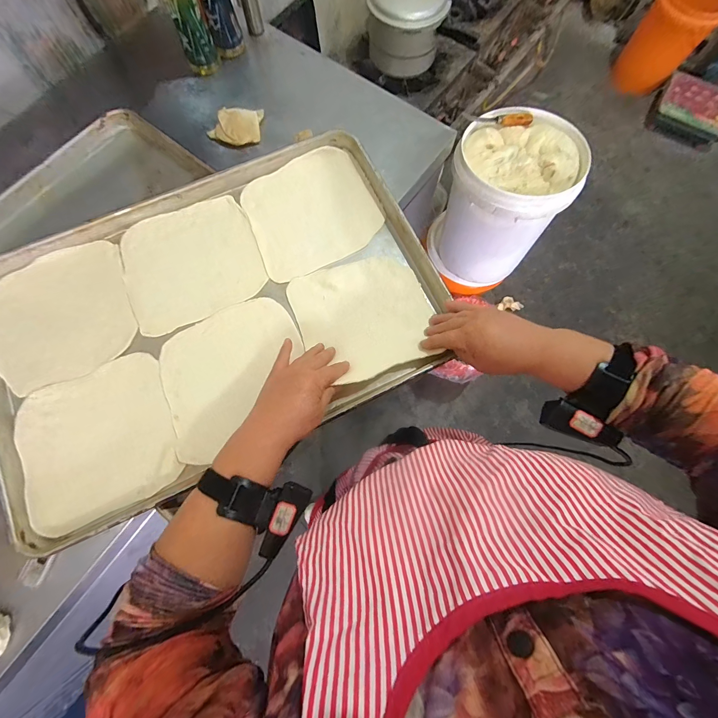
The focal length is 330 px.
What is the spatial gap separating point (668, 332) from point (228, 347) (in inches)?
67.51

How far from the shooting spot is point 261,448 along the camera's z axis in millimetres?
331

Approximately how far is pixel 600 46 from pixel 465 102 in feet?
4.09

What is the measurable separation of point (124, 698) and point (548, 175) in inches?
42.77

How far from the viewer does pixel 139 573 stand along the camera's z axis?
0.28 metres

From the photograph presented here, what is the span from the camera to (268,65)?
775 millimetres

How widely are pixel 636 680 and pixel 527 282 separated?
5.157 feet

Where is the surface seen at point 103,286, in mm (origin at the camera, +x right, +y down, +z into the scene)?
(-369, -105, 476)

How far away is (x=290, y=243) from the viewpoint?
1.624ft

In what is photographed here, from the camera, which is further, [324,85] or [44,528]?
[324,85]

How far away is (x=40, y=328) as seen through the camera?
1.496ft

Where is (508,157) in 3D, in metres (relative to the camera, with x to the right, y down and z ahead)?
(0.360, -0.486, 0.797)

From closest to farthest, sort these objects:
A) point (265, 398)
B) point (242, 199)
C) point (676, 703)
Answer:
point (676, 703) → point (265, 398) → point (242, 199)

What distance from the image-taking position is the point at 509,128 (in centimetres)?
83.5

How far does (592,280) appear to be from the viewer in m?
1.44

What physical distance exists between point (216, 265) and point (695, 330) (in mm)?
1741

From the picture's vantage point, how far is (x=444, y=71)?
1324 millimetres

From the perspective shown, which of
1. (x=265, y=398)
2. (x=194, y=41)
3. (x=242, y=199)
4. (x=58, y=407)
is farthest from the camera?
(x=194, y=41)

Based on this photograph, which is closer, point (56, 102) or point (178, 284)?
point (178, 284)

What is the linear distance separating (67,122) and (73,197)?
0.36 metres

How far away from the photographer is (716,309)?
4.376 feet

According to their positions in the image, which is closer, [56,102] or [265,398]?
[265,398]

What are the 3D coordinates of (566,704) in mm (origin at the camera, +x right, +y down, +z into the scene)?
(88, 146, 140)
